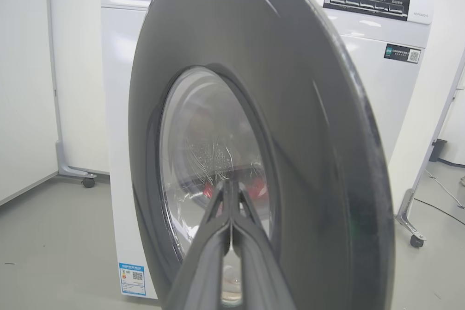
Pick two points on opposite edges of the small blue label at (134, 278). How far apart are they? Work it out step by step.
Physical span ≈ 6.3 cm
Endpoints: (120, 280), (144, 278)
Span in pixels = √((144 - 120)² + (280 - 278)²) = 24 px
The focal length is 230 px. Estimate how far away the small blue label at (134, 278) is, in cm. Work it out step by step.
Distance = focal length × physical span / span in pixels = 230 × 6.3 / 24 = 60.4 cm
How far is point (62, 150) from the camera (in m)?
1.058
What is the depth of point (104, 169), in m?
1.075
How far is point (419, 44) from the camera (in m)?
0.382
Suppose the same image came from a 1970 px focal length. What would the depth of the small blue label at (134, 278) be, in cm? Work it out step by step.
Distance = focal length × physical span / span in pixels = 1970 × 6.3 / 24 = 517.1 cm
